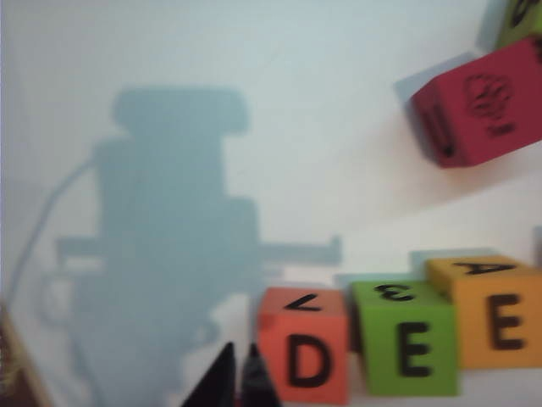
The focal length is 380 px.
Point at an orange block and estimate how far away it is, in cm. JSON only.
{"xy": [306, 357], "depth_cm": 21.4}
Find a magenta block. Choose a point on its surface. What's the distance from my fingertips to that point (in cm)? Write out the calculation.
Where the fingertips would meet: pixel (240, 358), depth ~ 9.5 cm
Magenta block: pixel (478, 105), depth ~ 19.6 cm
Forward = object depth - fingertip depth = 19.6 - 9.5 = 10.1 cm
Right of the fingertips ~ 11.1 cm
Down from the fingertips ~ -8.8 cm
Straight-line distance = sqrt(forward**2 + right**2 + down**2) = sqrt(10.1**2 + 11.1**2 + (-8.8)**2) = 17.4 cm
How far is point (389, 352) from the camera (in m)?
0.211
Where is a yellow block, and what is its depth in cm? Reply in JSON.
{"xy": [495, 315], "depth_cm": 20.4}
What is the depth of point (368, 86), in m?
0.249
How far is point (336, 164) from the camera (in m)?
0.255
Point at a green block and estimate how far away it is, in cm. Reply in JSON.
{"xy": [406, 348], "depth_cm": 21.0}
